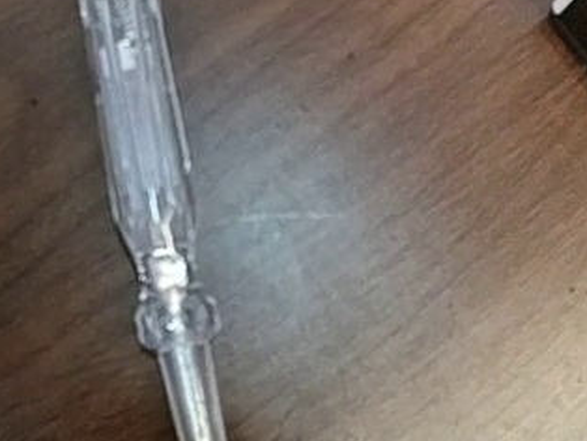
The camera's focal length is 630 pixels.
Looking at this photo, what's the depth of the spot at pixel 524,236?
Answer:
around 4.7 in
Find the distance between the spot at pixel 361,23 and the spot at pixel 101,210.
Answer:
around 2.5 in
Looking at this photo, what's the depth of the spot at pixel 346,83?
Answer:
around 4.7 in
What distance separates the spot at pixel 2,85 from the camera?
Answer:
around 4.4 in
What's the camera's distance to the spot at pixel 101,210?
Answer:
around 4.3 in
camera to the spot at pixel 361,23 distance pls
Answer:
around 4.9 in
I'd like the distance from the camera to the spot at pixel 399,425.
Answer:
around 4.2 in
